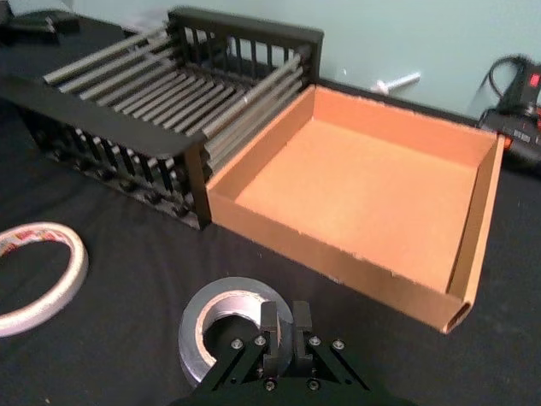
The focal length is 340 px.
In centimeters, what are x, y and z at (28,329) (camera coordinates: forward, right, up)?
(22.5, -16.3, -8.6)

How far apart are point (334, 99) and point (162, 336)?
295 millimetres

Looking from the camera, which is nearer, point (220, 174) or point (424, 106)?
point (220, 174)

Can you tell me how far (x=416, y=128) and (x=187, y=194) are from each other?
24.3 centimetres

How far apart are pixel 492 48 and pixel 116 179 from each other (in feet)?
1.378

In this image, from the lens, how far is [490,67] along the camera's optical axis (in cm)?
37.7

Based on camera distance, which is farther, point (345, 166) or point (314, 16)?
point (314, 16)

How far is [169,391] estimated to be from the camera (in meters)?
0.197

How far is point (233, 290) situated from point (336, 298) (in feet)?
0.271

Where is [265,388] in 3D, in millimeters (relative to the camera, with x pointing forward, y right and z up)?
(117, -2, -66)

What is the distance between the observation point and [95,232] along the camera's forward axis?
0.286 metres

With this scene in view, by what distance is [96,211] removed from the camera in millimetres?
302

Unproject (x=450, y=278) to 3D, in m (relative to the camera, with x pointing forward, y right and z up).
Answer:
(0.249, 0.135, -0.056)

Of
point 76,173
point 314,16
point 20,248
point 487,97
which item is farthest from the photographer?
point 314,16

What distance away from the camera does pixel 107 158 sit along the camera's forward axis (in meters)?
0.320

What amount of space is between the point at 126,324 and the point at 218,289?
0.268 ft

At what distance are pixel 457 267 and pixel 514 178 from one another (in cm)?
14.6

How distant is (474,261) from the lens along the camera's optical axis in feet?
0.694

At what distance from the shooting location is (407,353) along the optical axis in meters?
0.210

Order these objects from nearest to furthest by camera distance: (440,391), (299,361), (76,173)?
1. (299,361)
2. (440,391)
3. (76,173)

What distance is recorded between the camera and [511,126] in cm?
32.2

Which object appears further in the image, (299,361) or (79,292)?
(79,292)

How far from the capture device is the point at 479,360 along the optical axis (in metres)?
0.206
